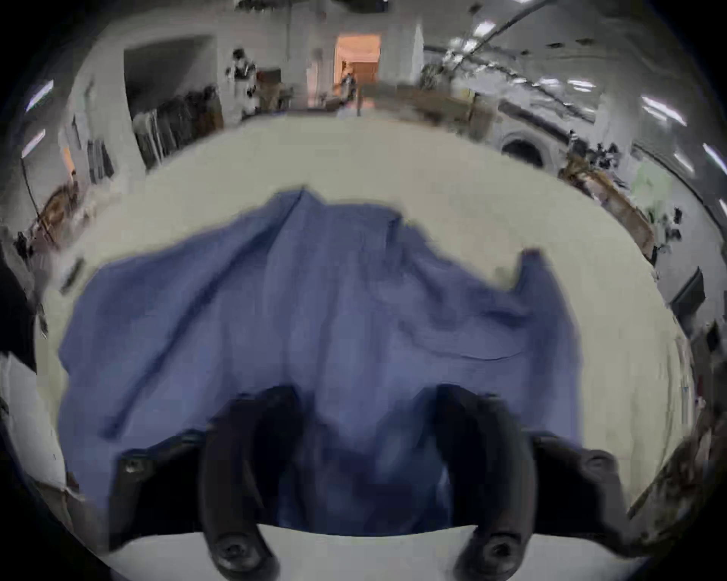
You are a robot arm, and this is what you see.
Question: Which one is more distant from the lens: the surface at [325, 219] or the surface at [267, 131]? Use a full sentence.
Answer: As for the surface at [325, 219] and the surface at [267, 131], the farther away is the surface at [267, 131].

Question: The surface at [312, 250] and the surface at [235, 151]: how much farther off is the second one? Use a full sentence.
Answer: Along the optical axis, the surface at [235, 151] lies beyond the surface at [312, 250] by 17.1 centimeters.

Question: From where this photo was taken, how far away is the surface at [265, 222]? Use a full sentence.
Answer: The depth of the surface at [265, 222] is 15.9 centimeters.

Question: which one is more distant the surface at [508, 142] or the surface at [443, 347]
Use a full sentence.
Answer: Of the surface at [508, 142] and the surface at [443, 347], the one sitting further away is the surface at [508, 142].

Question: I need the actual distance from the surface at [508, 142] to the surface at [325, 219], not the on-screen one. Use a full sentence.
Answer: The surface at [508, 142] and the surface at [325, 219] sit about 151.4 centimeters from each other.

